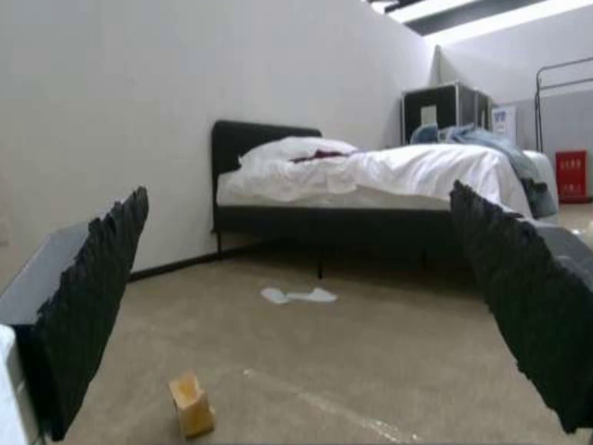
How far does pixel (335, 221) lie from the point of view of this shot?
approximately 7.3 feet
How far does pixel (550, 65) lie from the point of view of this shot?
approximately 17.0 feet
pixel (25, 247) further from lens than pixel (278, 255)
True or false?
false
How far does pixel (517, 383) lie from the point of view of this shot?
approximately 3.8 feet
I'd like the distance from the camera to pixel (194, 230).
approximately 9.1 feet
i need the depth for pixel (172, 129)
approximately 8.6 feet
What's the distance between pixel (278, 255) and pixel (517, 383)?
approximately 6.7 feet
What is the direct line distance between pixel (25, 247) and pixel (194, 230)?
approximately 3.6 feet
